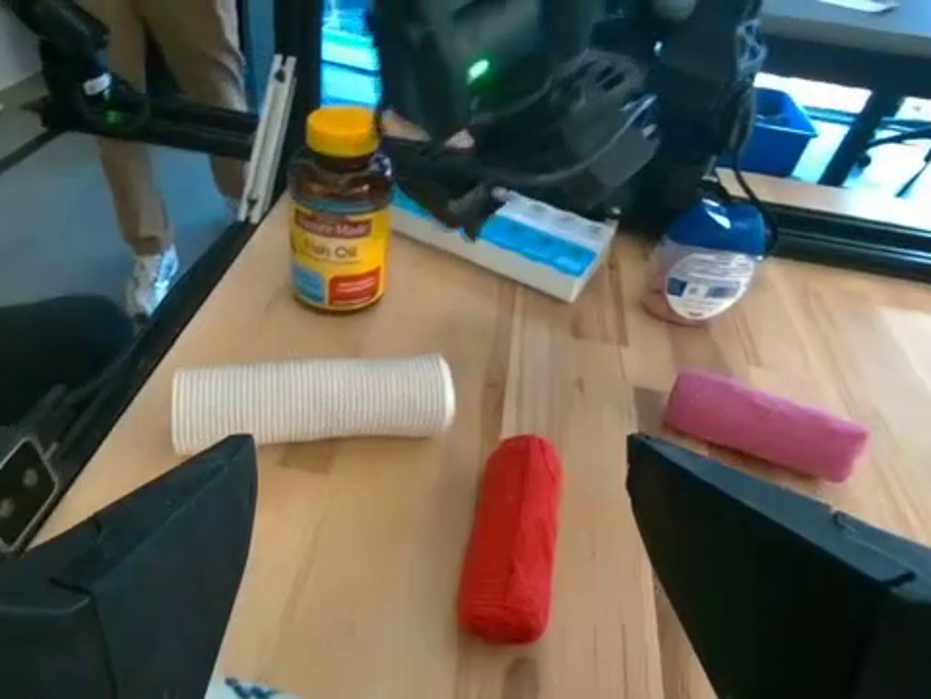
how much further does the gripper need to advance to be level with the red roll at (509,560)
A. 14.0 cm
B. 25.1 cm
A
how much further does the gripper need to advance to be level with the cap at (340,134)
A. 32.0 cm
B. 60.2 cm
A
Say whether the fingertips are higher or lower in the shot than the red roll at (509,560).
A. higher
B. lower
A
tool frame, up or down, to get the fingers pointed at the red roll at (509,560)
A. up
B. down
B
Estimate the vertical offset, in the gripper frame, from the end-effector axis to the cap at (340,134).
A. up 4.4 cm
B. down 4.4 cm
A
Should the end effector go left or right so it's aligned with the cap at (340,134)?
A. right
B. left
B
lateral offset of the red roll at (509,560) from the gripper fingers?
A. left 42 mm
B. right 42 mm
B
